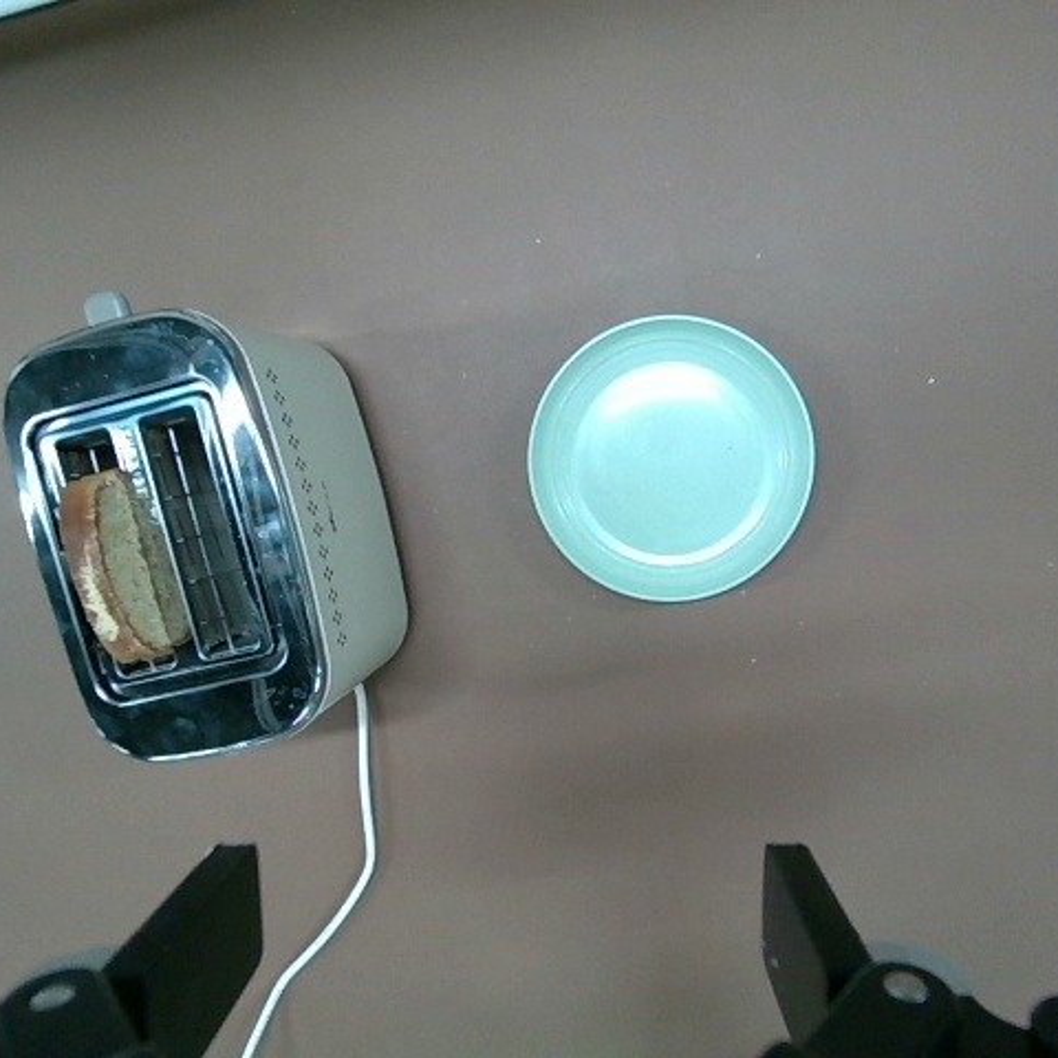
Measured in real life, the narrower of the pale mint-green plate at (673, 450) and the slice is the slice.
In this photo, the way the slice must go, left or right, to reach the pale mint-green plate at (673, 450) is right.
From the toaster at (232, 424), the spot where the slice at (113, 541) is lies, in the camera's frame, 5.5 cm left, 6.3 cm down and 1.8 cm back.
